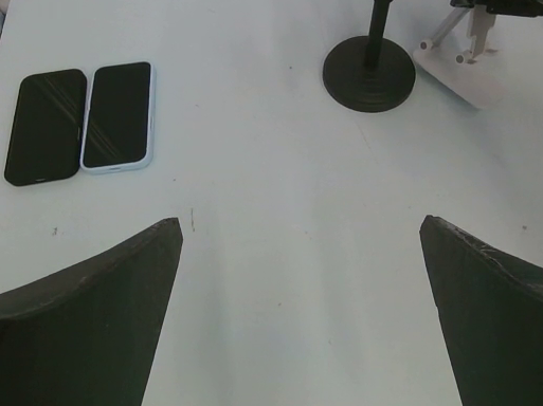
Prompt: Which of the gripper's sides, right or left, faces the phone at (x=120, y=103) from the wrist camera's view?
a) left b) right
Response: a

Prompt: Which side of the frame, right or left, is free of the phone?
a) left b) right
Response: b

